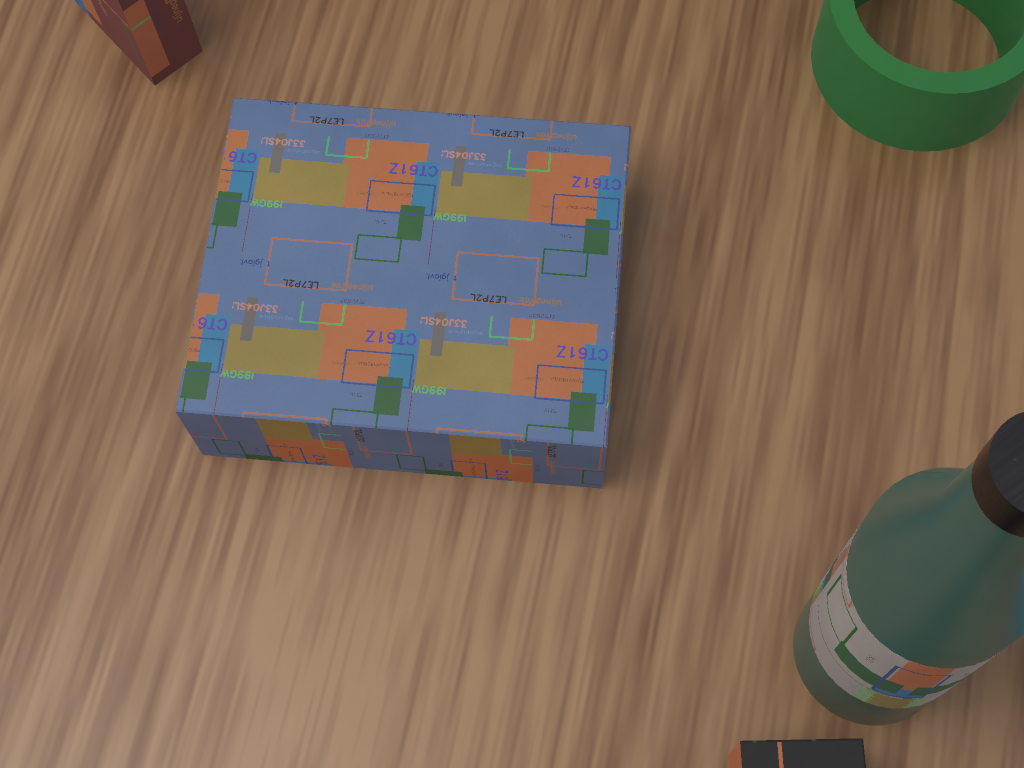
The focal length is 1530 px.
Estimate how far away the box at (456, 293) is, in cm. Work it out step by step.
True size ≈ 16.7 cm
Endpoints: (201, 272), (617, 307)
Size in pixels = √((617 - 201)² + (307 - 272)²) = 417 px
Distance from the camera = focal length × true size / size in pixels = 1530 × 16.7 / 417 = 61.3 cm
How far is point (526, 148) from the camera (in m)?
0.631
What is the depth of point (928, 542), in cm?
44.5
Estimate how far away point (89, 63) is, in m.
0.714
